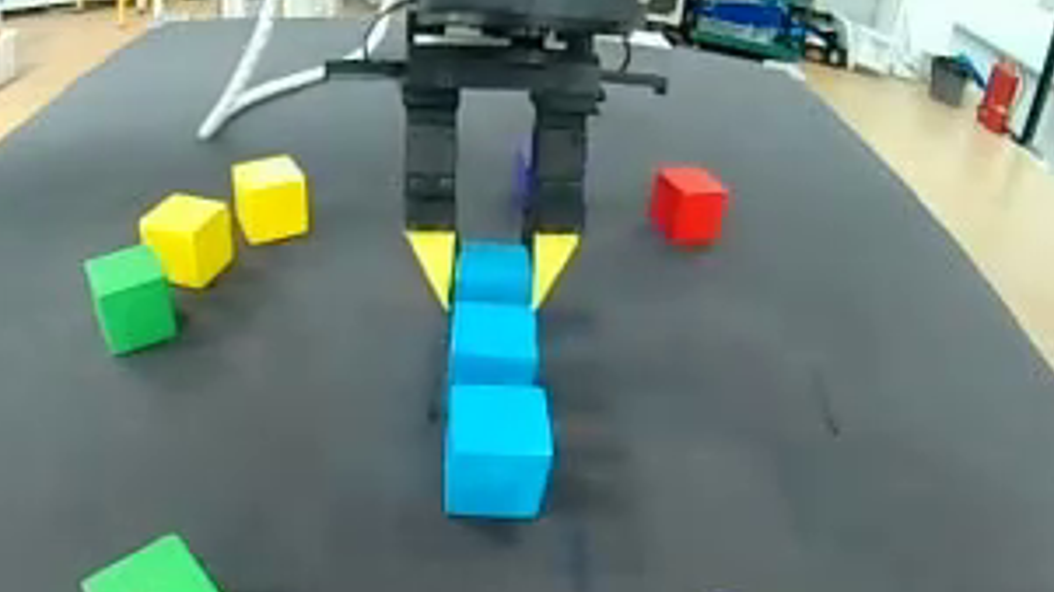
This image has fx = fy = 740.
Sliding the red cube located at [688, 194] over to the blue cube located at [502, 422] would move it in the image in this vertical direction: down.
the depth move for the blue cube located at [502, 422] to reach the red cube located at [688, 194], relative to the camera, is farther
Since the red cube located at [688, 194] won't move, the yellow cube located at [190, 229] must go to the right in the image to meet it.
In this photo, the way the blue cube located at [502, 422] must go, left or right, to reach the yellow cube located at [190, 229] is left.
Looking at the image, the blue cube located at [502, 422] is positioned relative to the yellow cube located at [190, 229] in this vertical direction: down.
